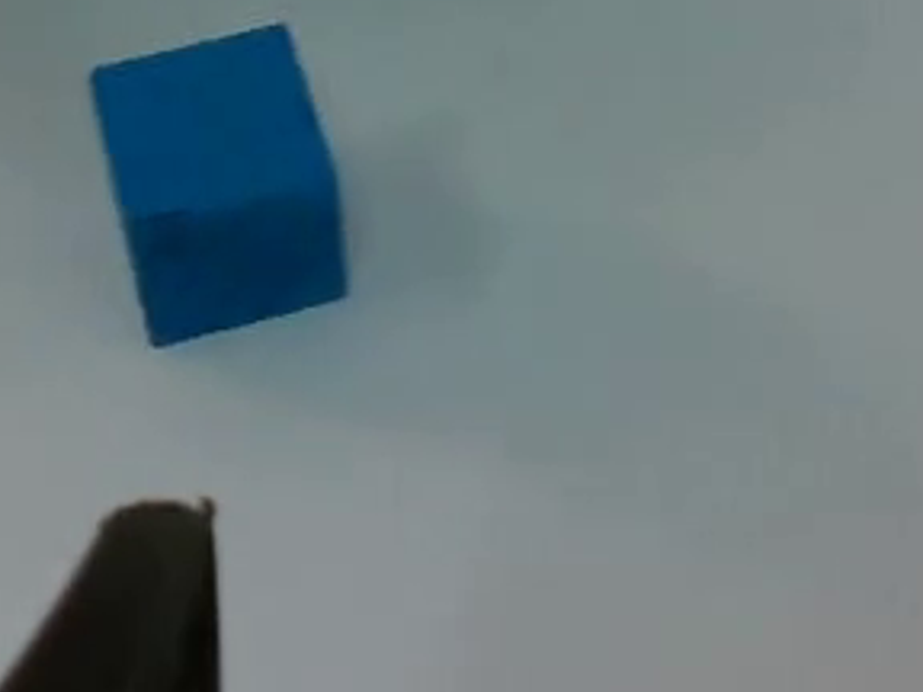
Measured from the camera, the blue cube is 0.442 m away.
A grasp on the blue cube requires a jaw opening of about 0.048 m.
